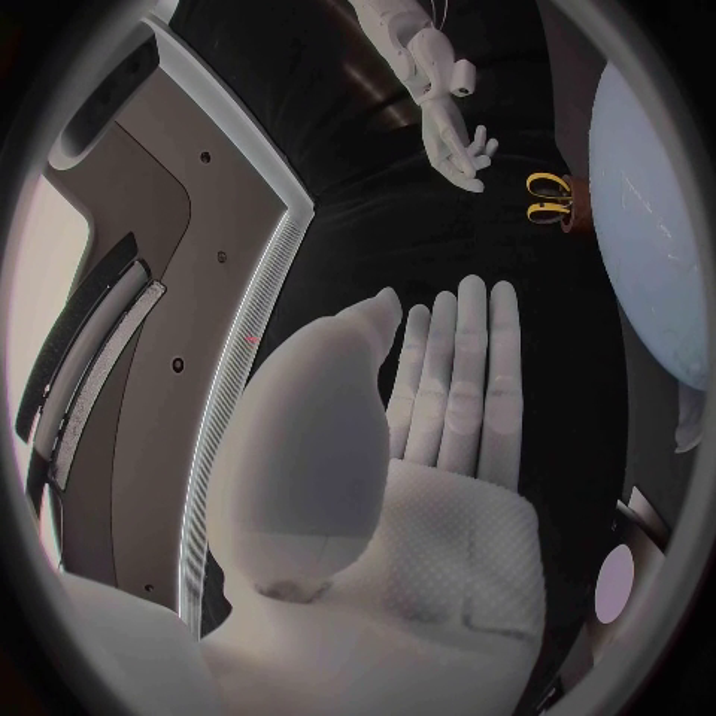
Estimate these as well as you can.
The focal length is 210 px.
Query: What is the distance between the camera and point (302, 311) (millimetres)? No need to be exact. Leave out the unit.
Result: 1121
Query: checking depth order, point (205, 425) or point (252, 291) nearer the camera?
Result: point (205, 425)
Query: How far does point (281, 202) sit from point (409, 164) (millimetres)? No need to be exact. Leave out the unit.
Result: 901
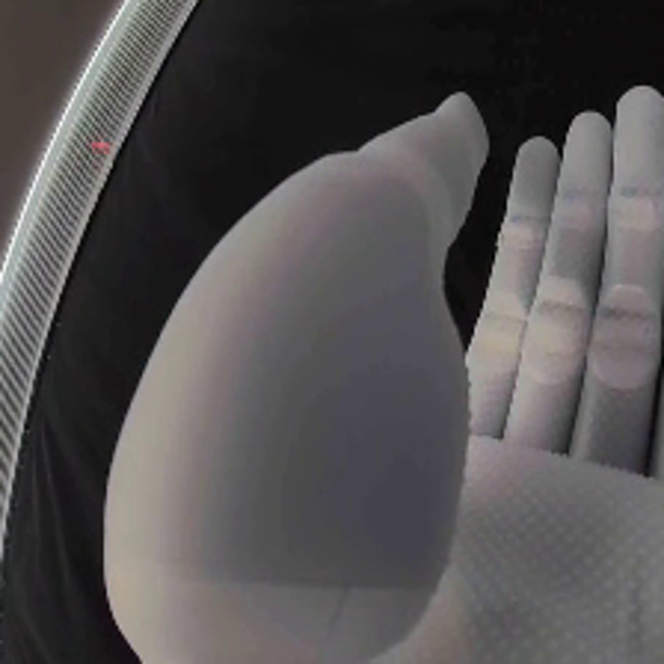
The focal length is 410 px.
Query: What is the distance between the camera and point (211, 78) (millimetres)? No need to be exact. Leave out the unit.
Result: 1061
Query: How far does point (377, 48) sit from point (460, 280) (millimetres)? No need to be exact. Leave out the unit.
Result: 489
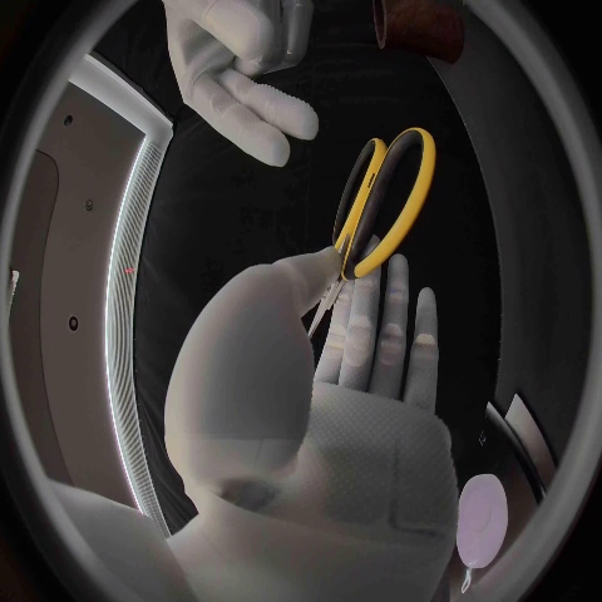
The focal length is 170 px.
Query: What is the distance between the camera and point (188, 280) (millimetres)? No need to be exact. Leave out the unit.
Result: 668
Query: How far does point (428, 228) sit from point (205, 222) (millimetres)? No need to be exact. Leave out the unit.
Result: 853
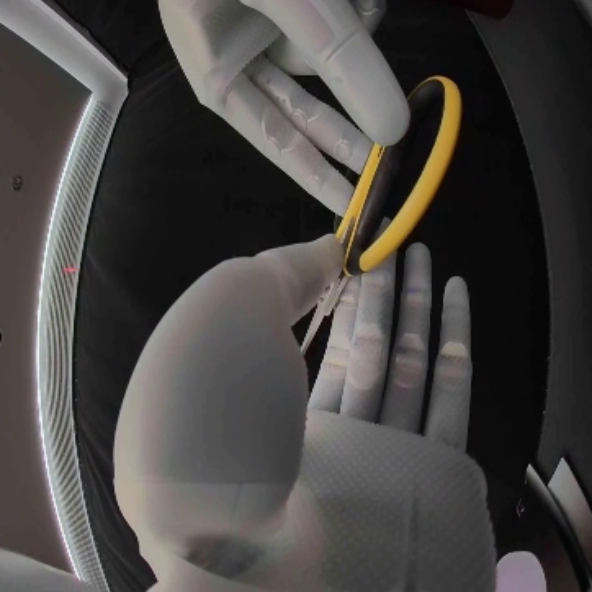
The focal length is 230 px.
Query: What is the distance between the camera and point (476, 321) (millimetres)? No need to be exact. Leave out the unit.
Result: 384
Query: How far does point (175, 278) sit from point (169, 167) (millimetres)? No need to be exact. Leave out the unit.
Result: 370
